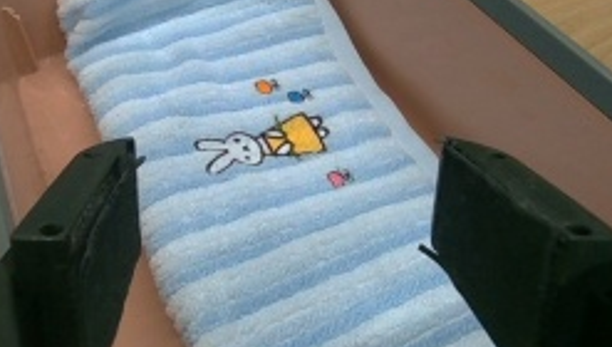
<question>For this photo, is pixel (x=486, y=296) or the blue striped towel at (x=268, y=172) closer to the camera?</question>
<answer>Going with pixel (x=486, y=296).</answer>
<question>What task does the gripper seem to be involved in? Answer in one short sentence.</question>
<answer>It seems to be reaching for a piece of cloth to pick it up or move it.</answer>
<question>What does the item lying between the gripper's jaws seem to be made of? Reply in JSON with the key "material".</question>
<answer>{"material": "soft fabric"}</answer>
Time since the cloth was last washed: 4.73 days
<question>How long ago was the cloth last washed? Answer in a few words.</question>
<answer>4.73 days ago</answer>
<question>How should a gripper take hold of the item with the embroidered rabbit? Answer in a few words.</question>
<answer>Pinch a fold or edge gently.</answer>
